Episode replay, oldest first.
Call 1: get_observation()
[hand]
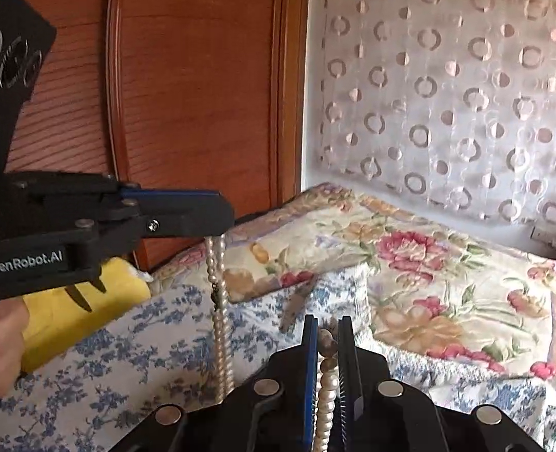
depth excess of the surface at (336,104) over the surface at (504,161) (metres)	0.6
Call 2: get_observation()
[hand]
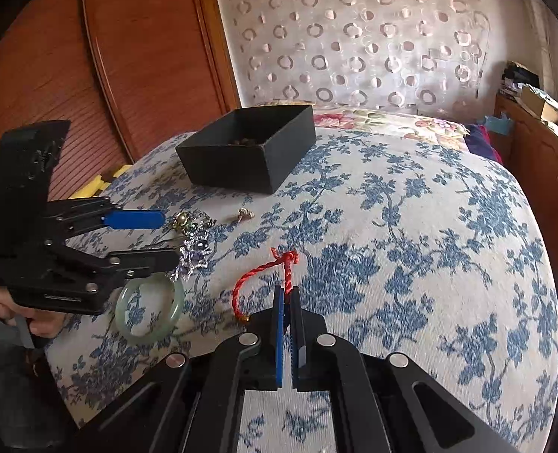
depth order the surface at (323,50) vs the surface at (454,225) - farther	surface at (323,50)
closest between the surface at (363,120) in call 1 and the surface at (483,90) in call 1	surface at (483,90) in call 1
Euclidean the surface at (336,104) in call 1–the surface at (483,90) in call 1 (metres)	1.0
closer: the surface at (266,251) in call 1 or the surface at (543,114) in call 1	surface at (266,251) in call 1
